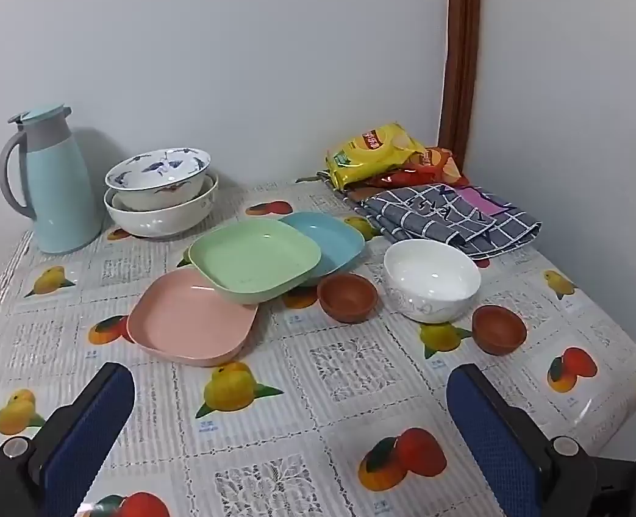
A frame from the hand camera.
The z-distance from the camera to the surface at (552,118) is 0.60 metres.
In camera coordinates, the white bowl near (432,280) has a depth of 0.48 metres.
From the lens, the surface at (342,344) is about 0.41 metres away.
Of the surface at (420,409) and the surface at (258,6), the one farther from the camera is the surface at (258,6).
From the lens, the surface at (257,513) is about 0.25 metres away.
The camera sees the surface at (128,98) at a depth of 0.57 metres.
